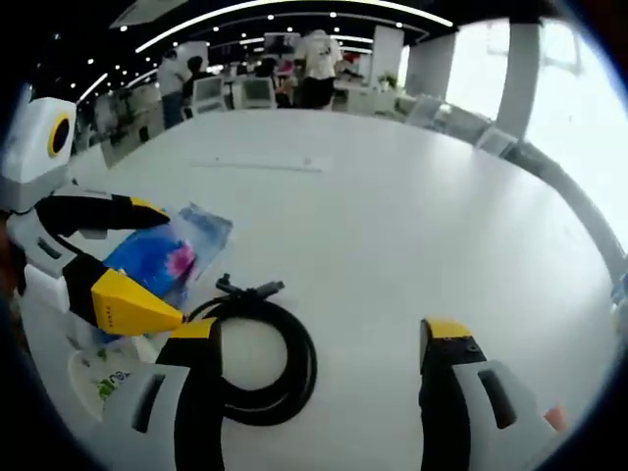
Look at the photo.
Query: Which has the larger depth value, point (348, 319) or point (336, 278)? Use a full sentence.
Result: When point (348, 319) and point (336, 278) are compared by camera distance, the farther is point (336, 278).
Query: Find the distance between point (349, 391) and the camera. Use a full sentence.
Result: The camera sees point (349, 391) at a depth of 12.2cm.
Query: Point (331, 288) to point (348, 319), how far? Use a full sentence.
Result: Point (348, 319) lies at a distance from point (331, 288) of about 3.5cm.
Query: Is distance camera to point (277, 117) smaller than 40cm? (yes/no)
Result: No.
Query: Which is nearer to us in this shot, point (318, 224) or point (162, 158)? Use a full sentence.
Result: Between point (318, 224) and point (162, 158), the one that comes first in depth is point (318, 224).
Query: the depth at point (331, 288)? Use a full sentence.
Result: Along the camera's viewing axis, point (331, 288) is 19.2cm out.
